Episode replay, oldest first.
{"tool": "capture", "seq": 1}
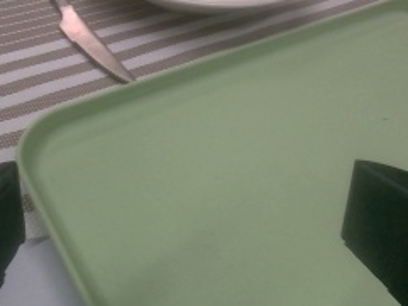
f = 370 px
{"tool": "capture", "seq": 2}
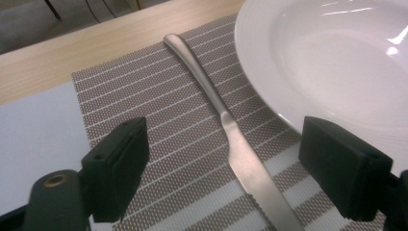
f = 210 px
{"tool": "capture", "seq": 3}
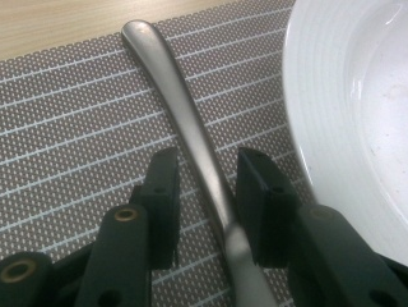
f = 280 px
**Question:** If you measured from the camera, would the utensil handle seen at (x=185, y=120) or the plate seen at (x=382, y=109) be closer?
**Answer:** the utensil handle

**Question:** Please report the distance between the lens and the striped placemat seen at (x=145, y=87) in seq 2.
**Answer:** ~180 mm

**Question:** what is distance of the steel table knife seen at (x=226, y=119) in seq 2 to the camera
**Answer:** ~160 mm

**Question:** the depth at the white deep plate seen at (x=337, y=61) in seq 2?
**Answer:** ~183 mm

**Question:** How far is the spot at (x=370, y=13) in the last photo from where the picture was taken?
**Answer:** ~123 mm

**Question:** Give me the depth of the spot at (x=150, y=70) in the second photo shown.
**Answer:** ~188 mm

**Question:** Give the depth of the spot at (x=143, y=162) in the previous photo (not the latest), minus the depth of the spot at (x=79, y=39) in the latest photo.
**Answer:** -44 mm

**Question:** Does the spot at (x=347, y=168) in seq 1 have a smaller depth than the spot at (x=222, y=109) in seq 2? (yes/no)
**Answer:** no

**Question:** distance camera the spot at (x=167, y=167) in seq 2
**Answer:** ~143 mm

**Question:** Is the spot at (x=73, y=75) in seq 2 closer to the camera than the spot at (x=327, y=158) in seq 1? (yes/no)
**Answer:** yes

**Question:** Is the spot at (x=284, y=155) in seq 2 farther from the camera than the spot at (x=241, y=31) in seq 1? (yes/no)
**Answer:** no

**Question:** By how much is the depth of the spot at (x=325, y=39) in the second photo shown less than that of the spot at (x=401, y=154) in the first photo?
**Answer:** 41 mm

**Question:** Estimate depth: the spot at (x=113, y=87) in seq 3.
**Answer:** ~120 mm

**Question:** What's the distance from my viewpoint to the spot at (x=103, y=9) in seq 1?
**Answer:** ~300 mm

